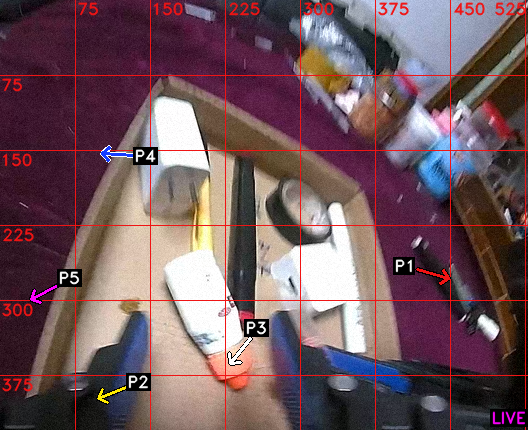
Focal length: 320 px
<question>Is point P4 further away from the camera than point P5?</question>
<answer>Yes.</answer>
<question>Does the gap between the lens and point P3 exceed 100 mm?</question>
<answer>Yes.</answer>
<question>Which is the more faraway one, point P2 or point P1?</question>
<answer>Point P1.</answer>
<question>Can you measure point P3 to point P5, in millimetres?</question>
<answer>98 mm.</answer>
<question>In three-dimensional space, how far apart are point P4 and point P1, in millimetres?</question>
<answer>446 mm.</answer>
